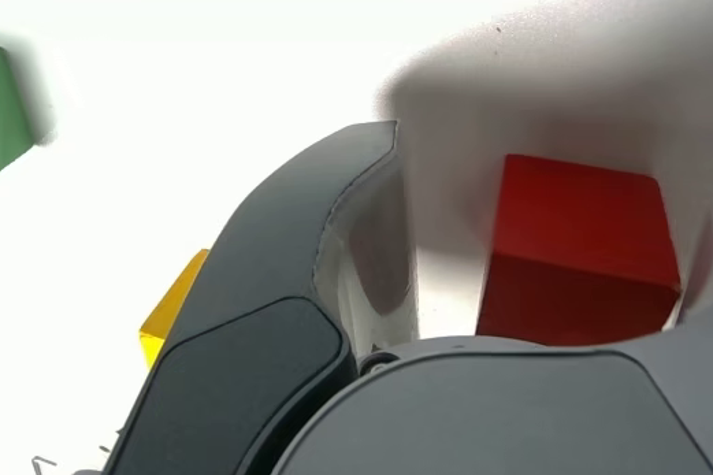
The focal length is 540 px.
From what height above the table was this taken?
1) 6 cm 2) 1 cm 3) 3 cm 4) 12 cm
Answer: 4) 12 cm
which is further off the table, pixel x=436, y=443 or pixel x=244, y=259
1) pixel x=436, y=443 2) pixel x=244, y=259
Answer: 1) pixel x=436, y=443
